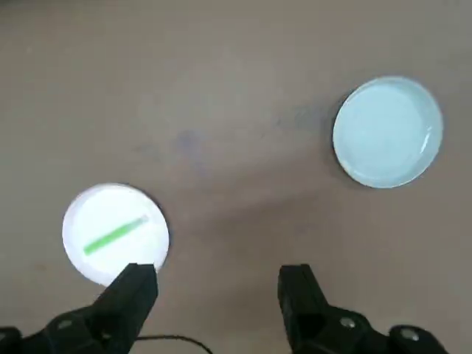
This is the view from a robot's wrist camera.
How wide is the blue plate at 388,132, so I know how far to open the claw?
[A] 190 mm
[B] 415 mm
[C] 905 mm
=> A
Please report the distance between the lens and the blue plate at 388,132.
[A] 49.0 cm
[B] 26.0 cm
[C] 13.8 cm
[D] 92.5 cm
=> A
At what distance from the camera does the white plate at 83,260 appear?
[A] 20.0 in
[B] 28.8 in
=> A
